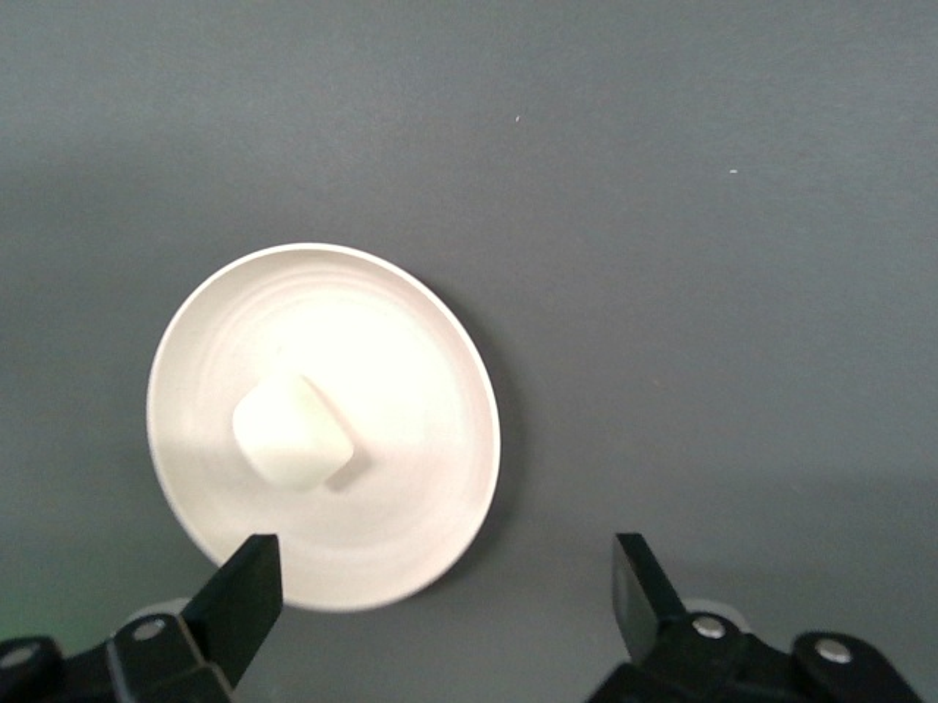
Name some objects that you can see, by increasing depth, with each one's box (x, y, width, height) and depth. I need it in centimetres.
1. white block: [233, 373, 122, 118]; 28.6 cm
2. white plate: [147, 245, 353, 366]; 30.3 cm

